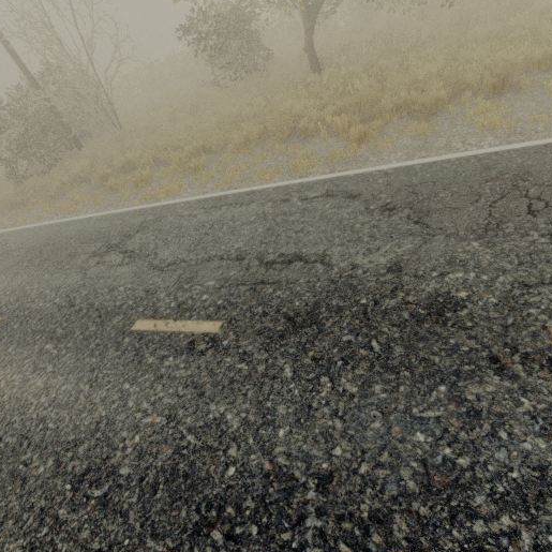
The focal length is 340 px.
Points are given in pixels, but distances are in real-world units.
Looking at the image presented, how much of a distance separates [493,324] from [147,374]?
3.86 metres

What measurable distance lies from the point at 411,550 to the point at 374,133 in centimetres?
718

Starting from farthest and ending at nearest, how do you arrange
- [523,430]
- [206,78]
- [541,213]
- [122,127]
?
[206,78]
[122,127]
[541,213]
[523,430]

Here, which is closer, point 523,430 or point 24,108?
point 523,430

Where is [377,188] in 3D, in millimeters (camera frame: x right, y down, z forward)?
(1676, -1444, 5467)

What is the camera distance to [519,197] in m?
4.11

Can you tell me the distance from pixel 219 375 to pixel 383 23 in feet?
50.9

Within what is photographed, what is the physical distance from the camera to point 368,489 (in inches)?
102

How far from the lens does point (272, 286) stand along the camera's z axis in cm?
460

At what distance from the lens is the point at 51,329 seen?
19.2ft

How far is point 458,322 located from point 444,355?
1.31ft

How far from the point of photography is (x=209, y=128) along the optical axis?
457 inches

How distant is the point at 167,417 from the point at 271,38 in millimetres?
22025

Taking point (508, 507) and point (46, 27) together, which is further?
point (46, 27)

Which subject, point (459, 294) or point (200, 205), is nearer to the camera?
point (459, 294)

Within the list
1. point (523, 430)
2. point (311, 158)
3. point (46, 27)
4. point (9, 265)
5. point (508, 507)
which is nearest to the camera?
point (508, 507)

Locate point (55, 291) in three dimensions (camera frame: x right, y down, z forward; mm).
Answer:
(-4157, 271, 6838)

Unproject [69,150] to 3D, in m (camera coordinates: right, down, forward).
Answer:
(-9.30, -5.71, 16.14)

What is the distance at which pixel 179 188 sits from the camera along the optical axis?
8.91 meters

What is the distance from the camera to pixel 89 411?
4262mm

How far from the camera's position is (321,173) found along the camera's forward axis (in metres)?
6.89

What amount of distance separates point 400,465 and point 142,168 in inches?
462

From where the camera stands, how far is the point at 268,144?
9.08m
